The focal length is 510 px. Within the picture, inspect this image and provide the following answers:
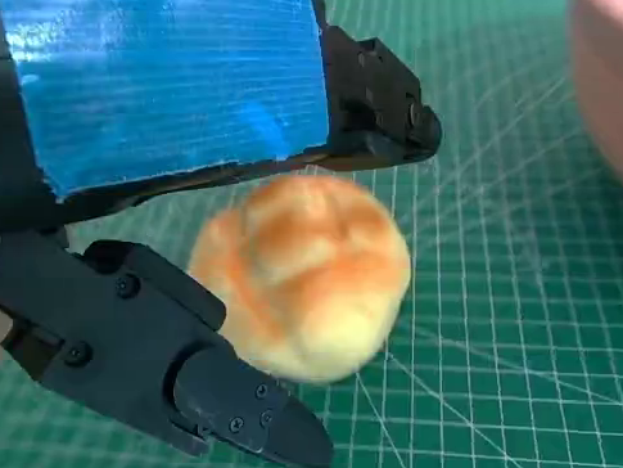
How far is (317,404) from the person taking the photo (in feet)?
0.571

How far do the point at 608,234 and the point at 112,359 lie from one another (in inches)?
7.62

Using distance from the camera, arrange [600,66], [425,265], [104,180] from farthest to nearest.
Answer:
[425,265] → [600,66] → [104,180]

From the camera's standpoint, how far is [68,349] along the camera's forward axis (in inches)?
3.01

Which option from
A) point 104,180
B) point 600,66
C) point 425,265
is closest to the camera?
point 104,180

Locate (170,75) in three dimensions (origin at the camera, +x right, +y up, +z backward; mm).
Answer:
(-18, 20, -64)

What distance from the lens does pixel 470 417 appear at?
16.3 centimetres

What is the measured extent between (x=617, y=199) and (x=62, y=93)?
21.9 cm

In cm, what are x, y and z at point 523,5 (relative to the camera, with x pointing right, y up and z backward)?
(13.5, 14.5, -31.5)

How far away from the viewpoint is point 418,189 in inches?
9.03

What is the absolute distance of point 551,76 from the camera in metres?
0.267

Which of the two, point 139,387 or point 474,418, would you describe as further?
point 474,418

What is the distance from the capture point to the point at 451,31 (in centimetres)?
30.8

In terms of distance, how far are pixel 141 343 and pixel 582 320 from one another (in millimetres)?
158

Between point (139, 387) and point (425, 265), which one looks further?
point (425, 265)

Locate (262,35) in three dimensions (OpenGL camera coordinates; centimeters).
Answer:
(-0.7, 2.8, -7.3)

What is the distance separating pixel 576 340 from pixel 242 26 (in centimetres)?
16.1

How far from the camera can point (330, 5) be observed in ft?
1.146

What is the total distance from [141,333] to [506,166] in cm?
19.4

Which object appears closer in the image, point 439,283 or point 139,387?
point 139,387

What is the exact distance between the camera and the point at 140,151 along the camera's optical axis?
0.063 m

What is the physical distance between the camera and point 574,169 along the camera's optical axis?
0.732ft

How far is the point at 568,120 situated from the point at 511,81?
41 millimetres
